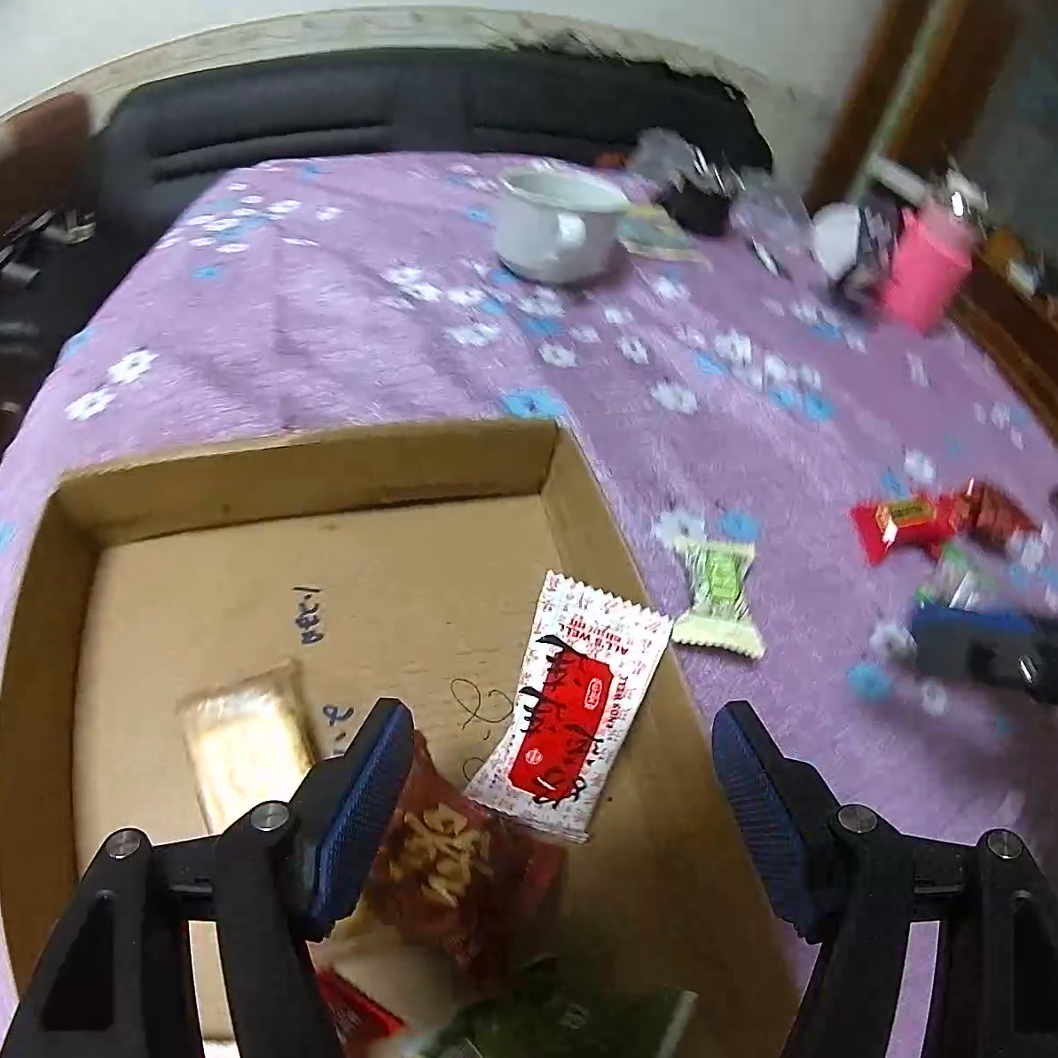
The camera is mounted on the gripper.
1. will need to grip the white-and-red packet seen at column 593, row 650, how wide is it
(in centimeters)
3 cm
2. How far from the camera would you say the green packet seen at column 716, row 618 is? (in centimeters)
19 cm
